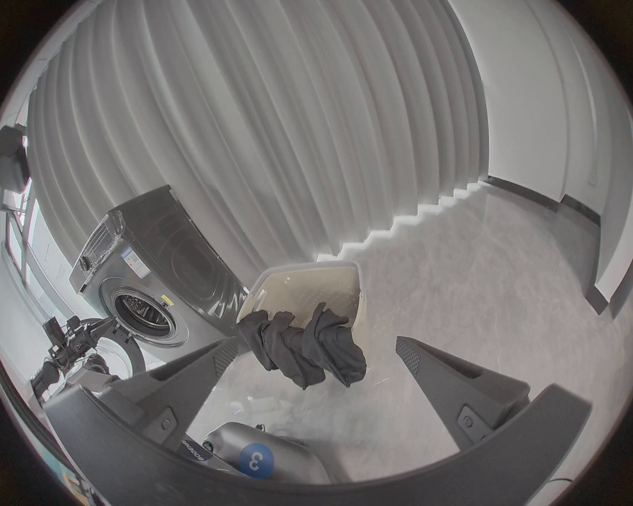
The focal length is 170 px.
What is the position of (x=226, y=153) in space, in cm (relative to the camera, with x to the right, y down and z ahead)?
(-43.5, -48.2, 69.7)

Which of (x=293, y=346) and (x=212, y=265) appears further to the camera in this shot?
(x=212, y=265)

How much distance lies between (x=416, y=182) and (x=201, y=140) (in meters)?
1.215

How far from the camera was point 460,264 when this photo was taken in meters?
0.714

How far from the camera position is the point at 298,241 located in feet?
3.190

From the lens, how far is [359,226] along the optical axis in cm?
102.9

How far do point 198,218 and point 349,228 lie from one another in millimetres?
858

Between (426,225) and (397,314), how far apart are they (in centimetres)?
71.1

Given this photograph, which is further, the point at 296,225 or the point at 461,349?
the point at 296,225

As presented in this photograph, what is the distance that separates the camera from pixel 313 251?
1.069 m

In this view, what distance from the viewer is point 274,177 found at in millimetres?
765

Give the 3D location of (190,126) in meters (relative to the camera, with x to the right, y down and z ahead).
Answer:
(-0.552, -0.552, 0.533)

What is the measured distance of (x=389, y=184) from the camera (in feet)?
3.049

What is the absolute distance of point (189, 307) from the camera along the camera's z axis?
0.525 meters

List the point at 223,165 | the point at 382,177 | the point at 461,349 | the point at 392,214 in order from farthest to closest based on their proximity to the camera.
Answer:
the point at 392,214 → the point at 382,177 → the point at 223,165 → the point at 461,349

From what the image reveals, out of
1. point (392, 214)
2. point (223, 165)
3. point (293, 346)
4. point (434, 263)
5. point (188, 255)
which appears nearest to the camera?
point (293, 346)

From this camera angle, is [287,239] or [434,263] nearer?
[434,263]

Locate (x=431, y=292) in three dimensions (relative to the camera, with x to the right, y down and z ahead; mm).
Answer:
(523, 183, 677)

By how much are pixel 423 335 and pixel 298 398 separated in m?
0.537

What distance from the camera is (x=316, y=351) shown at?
1.138 ft

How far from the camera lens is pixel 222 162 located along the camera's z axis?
69.3cm

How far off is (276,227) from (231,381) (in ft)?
2.799

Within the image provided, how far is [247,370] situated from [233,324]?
0.775 feet
